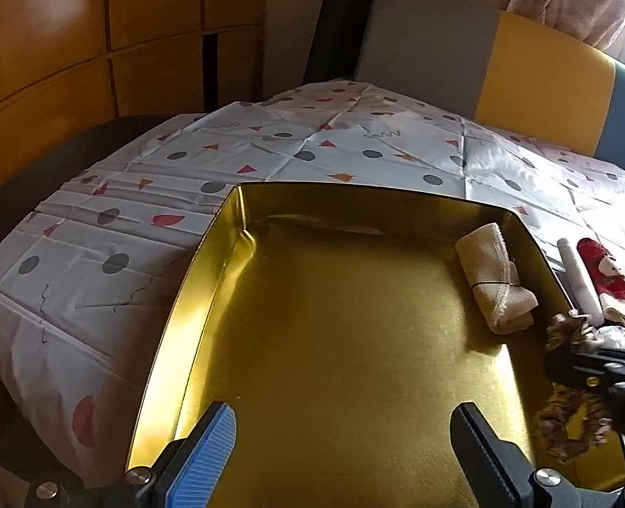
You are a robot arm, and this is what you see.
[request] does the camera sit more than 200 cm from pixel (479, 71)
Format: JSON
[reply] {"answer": false}
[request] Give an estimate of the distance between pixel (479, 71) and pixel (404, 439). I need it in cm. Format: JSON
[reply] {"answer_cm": 97.7}
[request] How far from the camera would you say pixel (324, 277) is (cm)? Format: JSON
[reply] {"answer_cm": 28.6}
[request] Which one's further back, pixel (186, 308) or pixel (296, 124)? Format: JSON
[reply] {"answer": "pixel (296, 124)"}
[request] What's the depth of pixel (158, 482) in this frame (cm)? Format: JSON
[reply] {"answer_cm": 6.5}
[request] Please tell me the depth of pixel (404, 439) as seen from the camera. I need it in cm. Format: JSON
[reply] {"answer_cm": 18.2}
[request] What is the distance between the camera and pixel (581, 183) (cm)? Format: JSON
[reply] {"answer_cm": 58.0}
